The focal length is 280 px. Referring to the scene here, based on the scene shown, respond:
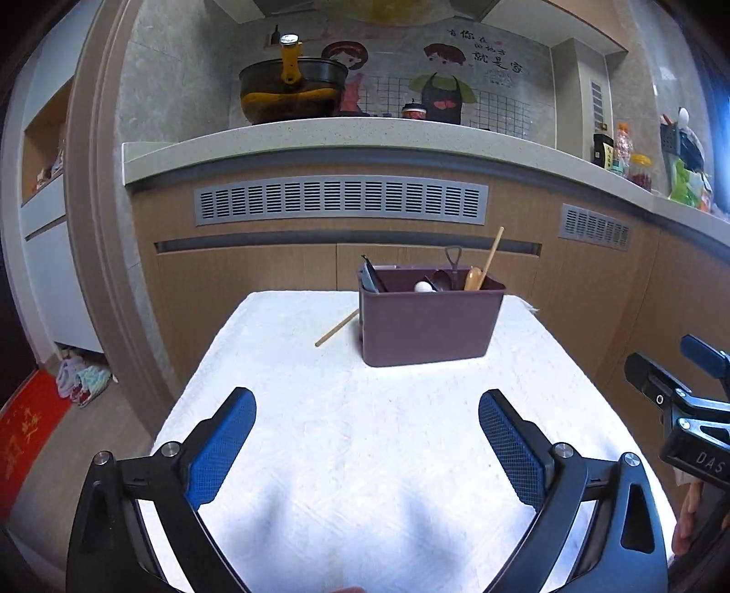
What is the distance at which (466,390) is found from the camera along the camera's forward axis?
0.313 metres

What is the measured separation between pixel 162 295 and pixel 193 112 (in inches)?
23.52

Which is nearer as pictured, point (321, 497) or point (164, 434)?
point (321, 497)

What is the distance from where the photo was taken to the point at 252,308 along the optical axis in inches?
18.74

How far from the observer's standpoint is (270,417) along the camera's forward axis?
0.885 feet

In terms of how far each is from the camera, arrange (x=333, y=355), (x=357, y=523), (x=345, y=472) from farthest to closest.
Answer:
(x=333, y=355)
(x=345, y=472)
(x=357, y=523)

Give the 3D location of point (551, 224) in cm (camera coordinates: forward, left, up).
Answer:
(49.5, -40.3, 18.3)

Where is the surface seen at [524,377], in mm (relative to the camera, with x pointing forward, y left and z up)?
(328, -212, -92)

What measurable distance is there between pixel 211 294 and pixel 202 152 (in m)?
0.315

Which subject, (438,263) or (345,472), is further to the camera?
(438,263)

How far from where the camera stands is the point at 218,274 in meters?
0.549

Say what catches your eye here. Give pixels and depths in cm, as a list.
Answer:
- white-covered counter (347, 437): 25.3 cm
- maroon utensil bin (429, 319): 32.7 cm

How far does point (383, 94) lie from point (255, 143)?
0.698 m

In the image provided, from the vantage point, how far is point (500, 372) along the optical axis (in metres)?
0.338

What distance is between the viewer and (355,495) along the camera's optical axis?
19.7 centimetres

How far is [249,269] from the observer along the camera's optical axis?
21.52 inches

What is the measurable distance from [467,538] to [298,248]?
1.721ft

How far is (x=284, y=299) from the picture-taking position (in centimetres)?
51.6
